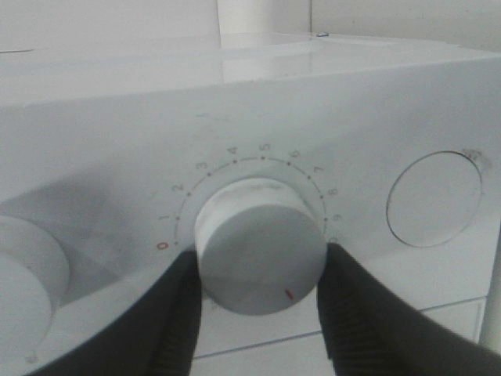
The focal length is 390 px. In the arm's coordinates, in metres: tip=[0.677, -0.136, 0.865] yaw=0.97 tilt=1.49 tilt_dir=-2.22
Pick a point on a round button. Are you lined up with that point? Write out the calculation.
Round button: pixel (434, 200)
Going straight down, the gripper lands at: (251, 275)
Gap right in the image: about -0.010 m (measured in the arm's xy plane; from this camera angle, the point appears right of the landing spot)
Gap up in the image: about 0.020 m
Image right, in the arm's axes = (cos(yaw), sin(yaw)) = (cos(0.97), sin(0.97)) = (0.565, 0.825)
Image up, in the arm's axes = (-sin(yaw), cos(yaw)) = (-0.825, 0.565)
Move = gap right * image right + gap up * image up = -0.010 * (0.565, 0.825) + 0.020 * (-0.825, 0.565) = (-0.022, 0.003) m
Goal = tip + move = (0.677, -0.136) + (-0.022, 0.003) = (0.655, -0.133) m
Distance to move = sqrt((-0.022)^2 + 0.003^2) = 0.022 m
Lined up (within 0.02 m)? 0.022 >= 0.02, so no
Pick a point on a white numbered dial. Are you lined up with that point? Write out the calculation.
White numbered dial: pixel (258, 239)
Going straight down, the gripper lands at: (251, 275)
Gap right in the image: about 0.010 m
Gap up in the image: about 0.018 m
Image right, in the arm's axes = (cos(yaw), sin(yaw)) = (cos(0.97), sin(0.97)) = (0.565, 0.825)
Image up, in the arm's axes = (-sin(yaw), cos(yaw)) = (-0.825, 0.565)
Move = gap right * image right + gap up * image up = 0.010 * (0.565, 0.825) + 0.018 * (-0.825, 0.565) = (-0.009, 0.018) m
Goal = tip + move = (0.677, -0.136) + (-0.009, 0.018) = (0.668, -0.118) m
Distance to move = sqrt((-0.009)^2 + 0.018^2) = 0.02012 m
Lined up (within 0.02 m)? 0.02012 >= 0.02, so no
